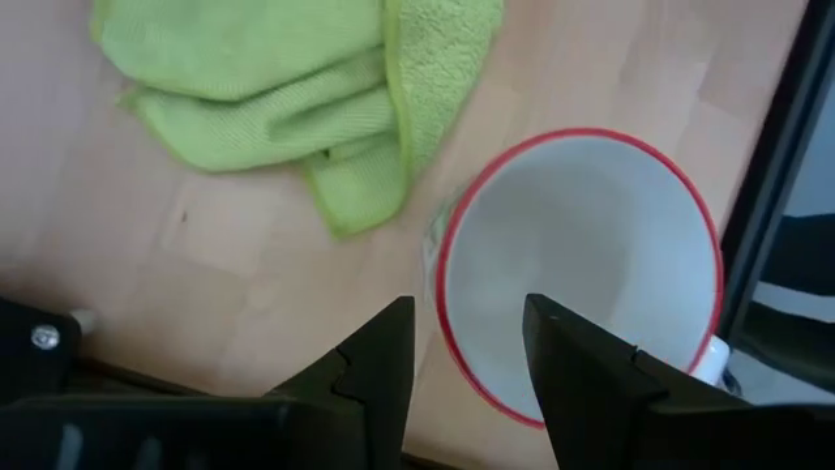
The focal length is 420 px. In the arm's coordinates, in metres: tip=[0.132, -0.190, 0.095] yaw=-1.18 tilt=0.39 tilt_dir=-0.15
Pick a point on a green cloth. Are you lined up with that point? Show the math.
Green cloth: at (317, 82)
Going straight down, the gripper lands at: (459, 311)
Offset right in the image ≈ -0.039 m
Offset up in the image ≈ 0.084 m
Image right, in the arm's axes = (cos(yaw), sin(yaw)) = (cos(-1.18), sin(-1.18)) = (0.381, -0.925)
Image up, in the arm's axes = (-sin(yaw), cos(yaw)) = (0.925, 0.381)
Move = offset right × image right + offset up × image up = -0.039 × (0.381, -0.925) + 0.084 × (0.925, 0.381) = (0.063, 0.068) m
New position = tip + move = (0.132, -0.190) + (0.063, 0.068) = (0.195, -0.122) m
Length of the move = √(0.063² + 0.068²) = 0.093 m
Lined up (within 0.02 m)? 0.093 ≥ 0.02, so no
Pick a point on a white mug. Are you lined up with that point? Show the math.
White mug: at (595, 248)
Going straight down, the gripper lands at: (459, 311)
Offset right in the image ≈ 0.050 m
Offset up in the image ≈ 0.015 m
Image right, in the arm's axes = (cos(yaw), sin(yaw)) = (cos(-1.18), sin(-1.18)) = (0.381, -0.925)
Image up, in the arm's axes = (-sin(yaw), cos(yaw)) = (0.925, 0.381)
Move = offset right × image right + offset up × image up = 0.050 × (0.381, -0.925) + 0.015 × (0.925, 0.381) = (0.033, -0.041) m
New position = tip + move = (0.132, -0.190) + (0.033, -0.041) = (0.165, -0.231) m
Length of the move = √(0.033² + (-0.041)²) = 0.053 m
Lined up (within 0.02 m)? 0.053 ≥ 0.02, so no
